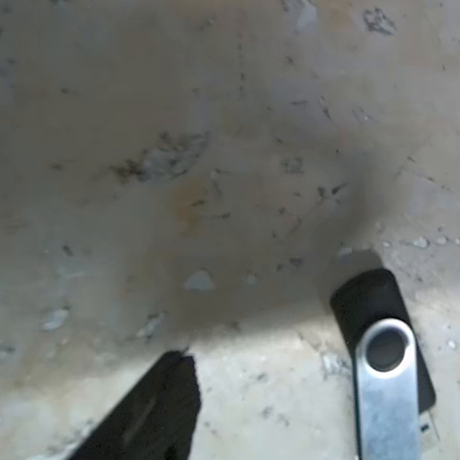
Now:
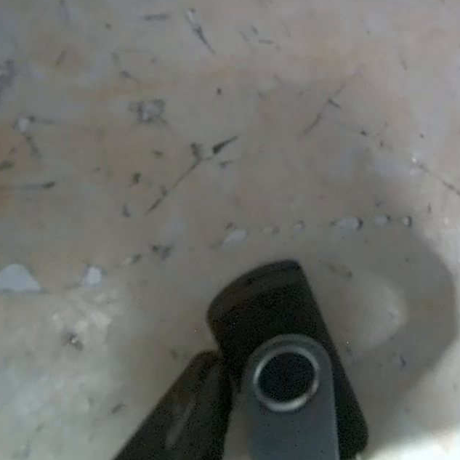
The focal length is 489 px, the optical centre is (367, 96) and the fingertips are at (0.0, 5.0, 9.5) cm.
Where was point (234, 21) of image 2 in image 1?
[349, 104]
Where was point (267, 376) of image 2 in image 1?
[373, 348]
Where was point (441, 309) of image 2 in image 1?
out of view
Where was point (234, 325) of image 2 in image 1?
[349, 313]
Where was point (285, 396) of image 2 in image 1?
[385, 363]
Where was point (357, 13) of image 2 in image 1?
[428, 98]
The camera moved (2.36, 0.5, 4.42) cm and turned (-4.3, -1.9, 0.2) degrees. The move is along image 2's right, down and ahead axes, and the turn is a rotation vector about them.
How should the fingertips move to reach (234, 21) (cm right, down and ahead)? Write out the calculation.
Match in image 1: (349, 104)
Lens distortion: small
With the camera's turn undone = (349, 104) rotated by (4.3, 1.9, -0.2) degrees = (365, 67)
Shift in x = 365 - 234 = 131 px
Pixels from centre = 365 - 367 = -2 px
Depth = (focal length · move right - pixels from centre · move ahead) / shift = (489 · 2.36 - (-2) · 4.42) / 131 = (1154.04 - (-8.84)) / 131 = 1162.88 / 131 = 8.9 cm
Right of the camera = (x - centre x) · depth / focal length = (234 - 367) · 8.9 / 489 = -2.4 cm
Down from the camera = (y - centre y) · depth / focal length = (21 - 96) · 8.9 / 489 = -1.4 cm
From the fingertips = (right, down, depth) - fingertips = (-2.4, -1.4, 8.9) - (0.0, 5.0, 9.5) = (-2.4, -6.4, -0.6) cm
Is that point where the fingertips would close? no
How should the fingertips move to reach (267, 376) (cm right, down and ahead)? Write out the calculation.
Match in image 1: (373, 348)
Lens distortion: small
With the camera's turn undone = (373, 348) rotated by (4.3, 1.9, -0.2) degrees = (390, 303)
Shift in x = 390 - 267 = 123 px
Pixels from centre = 390 - 367 = 23 px
Depth = (focal length · move right - pixels from centre · move ahead) / shift = (489 · 2.36 - 23 · 4.42) / 123 = (1154.04 - 101.66) / 123 = 1052.38 / 123 = 8.6 cm
Right of the camera ≈ -1.8 cm
Down from the camera ≈ 4.6 cm
From the fingertips = (right, down, depth) - fingertips = (-1.8, 4.6, 8.6) - (0.0, 5.0, 9.5) = (-1.8, -0.4, -0.9) cm
Is that point where the fingertips would close? yes
